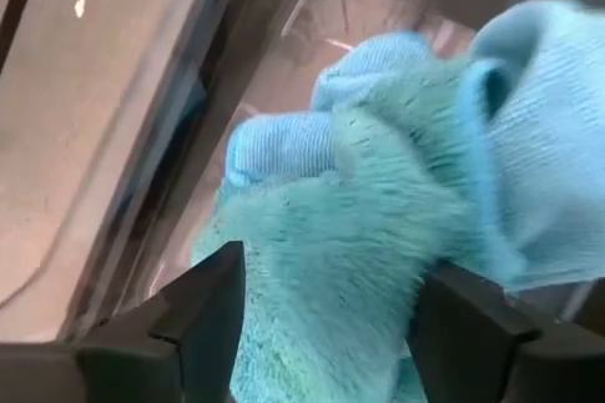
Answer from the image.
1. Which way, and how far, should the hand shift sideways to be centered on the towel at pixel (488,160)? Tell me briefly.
For the towel at pixel (488,160): 4.0 centimeters to the right.
